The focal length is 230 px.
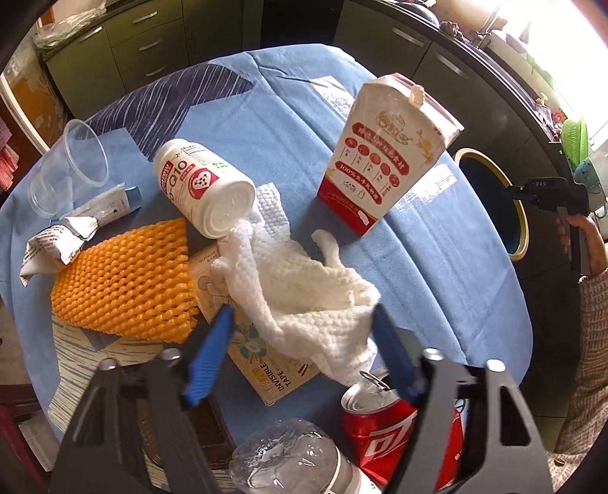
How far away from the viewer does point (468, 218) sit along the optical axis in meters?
0.217

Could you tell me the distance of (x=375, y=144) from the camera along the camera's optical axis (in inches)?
4.55

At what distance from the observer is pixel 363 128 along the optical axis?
11.2 centimetres

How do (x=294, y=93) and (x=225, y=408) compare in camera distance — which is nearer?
(x=225, y=408)

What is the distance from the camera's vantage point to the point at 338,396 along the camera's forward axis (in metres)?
0.144

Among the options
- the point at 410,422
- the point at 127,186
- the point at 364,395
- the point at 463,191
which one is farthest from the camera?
the point at 463,191

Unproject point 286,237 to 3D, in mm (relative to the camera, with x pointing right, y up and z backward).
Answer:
(-11, 9, -175)

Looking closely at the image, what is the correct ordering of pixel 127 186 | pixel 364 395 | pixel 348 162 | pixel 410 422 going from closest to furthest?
pixel 410 422 < pixel 364 395 < pixel 348 162 < pixel 127 186

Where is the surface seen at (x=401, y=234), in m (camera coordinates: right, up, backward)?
(0.088, 0.013, -0.193)

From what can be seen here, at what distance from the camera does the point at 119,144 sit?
177 mm

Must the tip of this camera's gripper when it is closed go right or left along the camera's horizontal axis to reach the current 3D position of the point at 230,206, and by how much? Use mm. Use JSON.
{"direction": "left", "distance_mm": 44}

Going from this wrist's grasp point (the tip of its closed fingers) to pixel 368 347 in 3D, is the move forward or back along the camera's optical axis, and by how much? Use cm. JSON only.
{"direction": "back", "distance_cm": 1.8}

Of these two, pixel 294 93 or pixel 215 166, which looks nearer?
pixel 215 166

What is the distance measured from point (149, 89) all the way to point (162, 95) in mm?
24

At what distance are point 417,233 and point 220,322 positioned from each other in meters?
0.180

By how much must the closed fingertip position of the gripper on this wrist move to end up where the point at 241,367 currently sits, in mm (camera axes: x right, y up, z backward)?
(-38, -40, -1)

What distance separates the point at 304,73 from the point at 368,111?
20.8cm

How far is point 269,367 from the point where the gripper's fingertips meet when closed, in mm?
45

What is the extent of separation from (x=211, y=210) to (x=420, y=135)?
0.119m

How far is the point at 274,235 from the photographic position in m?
0.173

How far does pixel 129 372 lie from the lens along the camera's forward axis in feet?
0.200

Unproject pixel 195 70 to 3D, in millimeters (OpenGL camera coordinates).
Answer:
(-129, 217, -199)

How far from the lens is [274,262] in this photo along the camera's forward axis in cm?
12.5

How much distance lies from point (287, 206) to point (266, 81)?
0.576 feet

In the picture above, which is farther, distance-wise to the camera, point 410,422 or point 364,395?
point 364,395

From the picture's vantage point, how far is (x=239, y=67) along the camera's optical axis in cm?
21.5

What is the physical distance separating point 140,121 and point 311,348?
277mm
